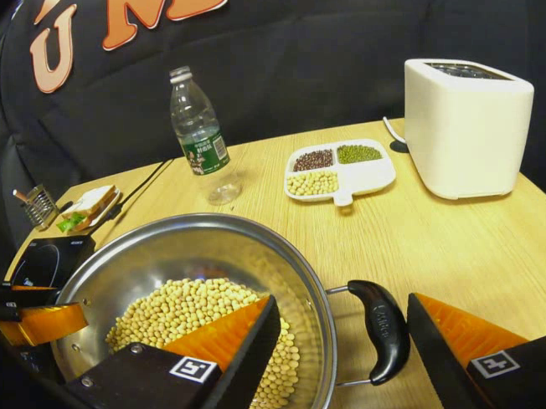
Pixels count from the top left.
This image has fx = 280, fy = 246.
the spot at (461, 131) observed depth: 8 inches.
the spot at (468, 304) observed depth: 7 inches.
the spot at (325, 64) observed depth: 20 inches.
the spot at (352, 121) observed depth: 24 inches.
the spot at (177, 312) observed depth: 9 inches.
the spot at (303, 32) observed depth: 19 inches.
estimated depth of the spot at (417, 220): 11 inches.
